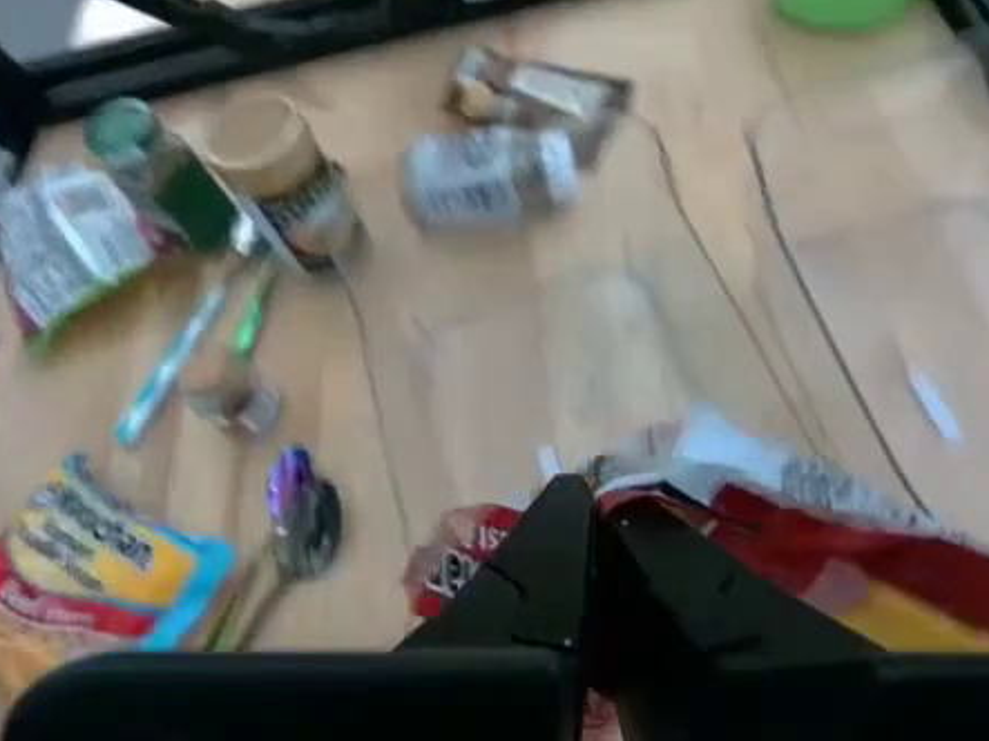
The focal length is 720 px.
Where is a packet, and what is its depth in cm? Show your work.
Position in the image: (534, 94)
Edge pixels: (459, 63), (612, 126)
Span in the image = sqrt((612 - 459)**2 + (126 - 63)**2) = 165 px
True span ~ 12.1 cm
Depth = focal length * true span / span in the image = 720 * 12.1 / 165 = 52.8 cm
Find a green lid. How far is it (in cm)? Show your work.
Position in the image: (121, 126)
Edge pixels: (86, 135), (156, 118)
Span in the image = sqrt((156 - 86)**2 + (135 - 118)**2) = 72 px
True span ~ 4.4 cm
Depth = focal length * true span / span in the image = 720 * 4.4 / 72 = 44.0 cm
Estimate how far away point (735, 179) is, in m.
0.462
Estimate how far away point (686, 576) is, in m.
0.072
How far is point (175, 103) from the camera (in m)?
0.616
